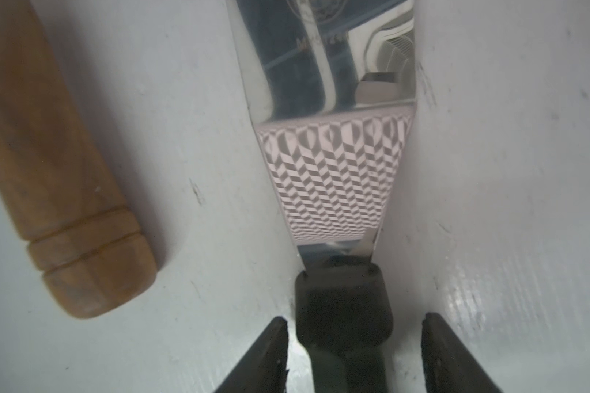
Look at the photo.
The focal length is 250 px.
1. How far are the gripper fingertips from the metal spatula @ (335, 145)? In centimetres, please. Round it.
~6 cm
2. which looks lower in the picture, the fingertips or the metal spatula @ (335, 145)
the fingertips
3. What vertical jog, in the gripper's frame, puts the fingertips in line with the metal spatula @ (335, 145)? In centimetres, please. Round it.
up: 6 cm
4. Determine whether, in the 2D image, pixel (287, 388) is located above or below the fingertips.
below
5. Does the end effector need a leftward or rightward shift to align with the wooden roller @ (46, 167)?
left
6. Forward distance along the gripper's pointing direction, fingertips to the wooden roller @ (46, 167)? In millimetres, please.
~11 mm
